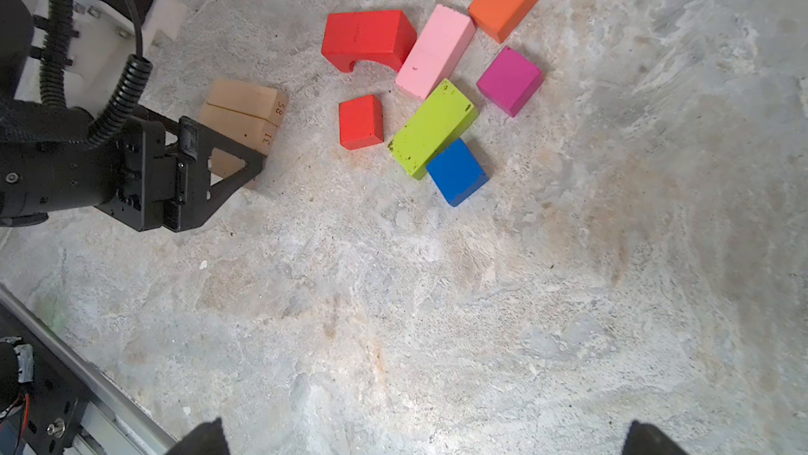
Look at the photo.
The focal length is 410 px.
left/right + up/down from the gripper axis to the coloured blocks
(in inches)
0.4 to the right / 0.5 up
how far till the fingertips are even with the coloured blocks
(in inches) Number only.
8.2
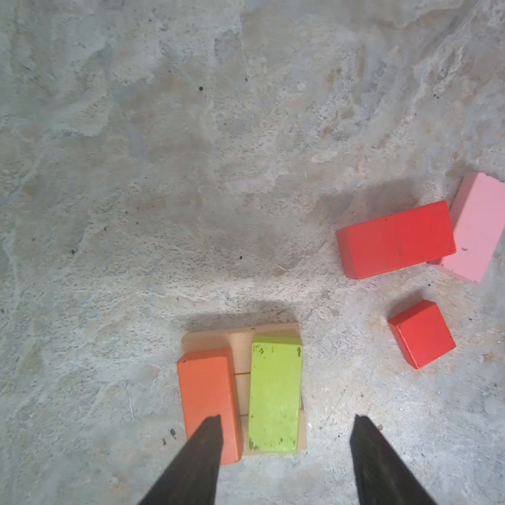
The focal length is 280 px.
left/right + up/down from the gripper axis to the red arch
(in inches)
2.4 to the right / 1.1 up
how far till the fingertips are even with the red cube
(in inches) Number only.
3.1
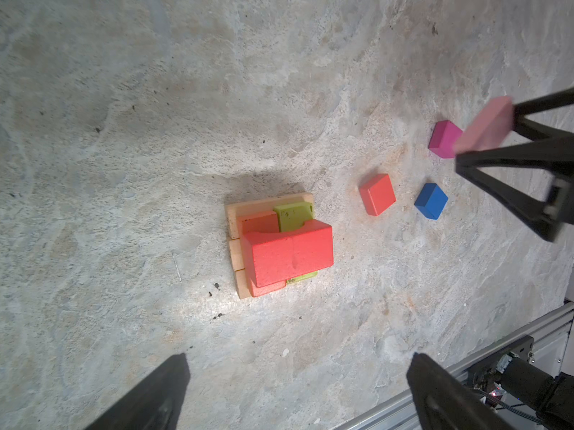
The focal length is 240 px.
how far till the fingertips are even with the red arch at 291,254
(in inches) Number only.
3.1
